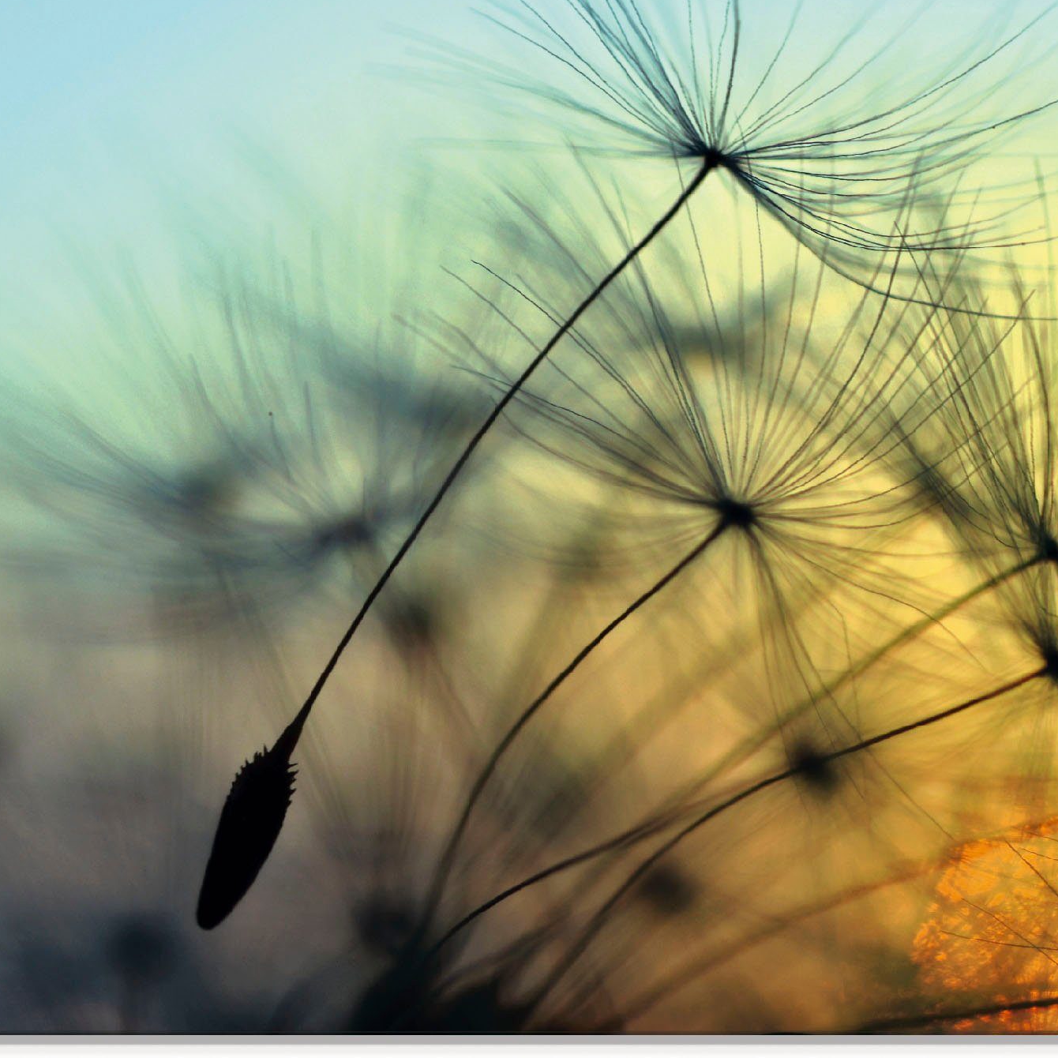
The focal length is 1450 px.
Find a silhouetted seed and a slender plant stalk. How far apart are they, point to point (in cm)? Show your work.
Silhouetted seed: pixel (248, 828), depth ≈ 2.2 cm
Slender plant stalk: pixel (277, 764), depth ≈ 2.2 cm
Difference in the image plane ≈ 0.1 cm
Depth difference = 2.2 − 2.2 = 0.0 cm
Total distance = √(difference in the image plane² + depth difference²) = √(0.1² + 0.0²) = 0.1 cm
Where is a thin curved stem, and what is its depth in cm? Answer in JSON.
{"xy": [738, 753], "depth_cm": 2.2}
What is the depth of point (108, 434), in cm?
2.2
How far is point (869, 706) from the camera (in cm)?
2.2
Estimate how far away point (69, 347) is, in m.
0.022
